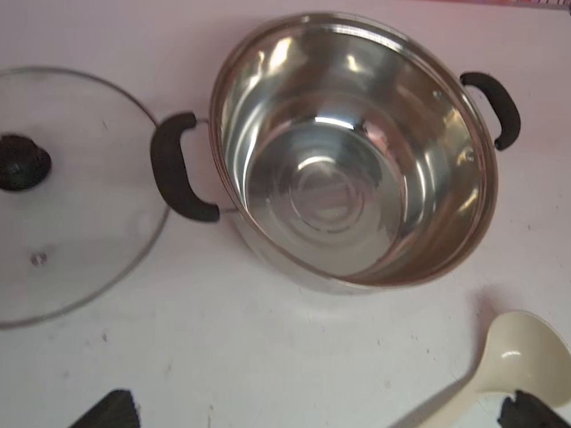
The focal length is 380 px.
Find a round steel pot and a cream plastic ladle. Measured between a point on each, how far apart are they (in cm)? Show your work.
Round steel pot: pixel (351, 142), depth ≈ 46.7 cm
Cream plastic ladle: pixel (526, 360), depth ≈ 41.8 cm
Difference in the image plane ≈ 29.7 cm
Depth difference = 46.7 − 41.8 = 4.9 cm
Straight-line distance = √(difference in the image plane² + depth difference²) = √(29.7² + 4.9²) = 30.1 cm
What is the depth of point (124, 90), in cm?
41.7
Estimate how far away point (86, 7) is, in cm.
44.6
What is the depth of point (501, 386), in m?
0.40
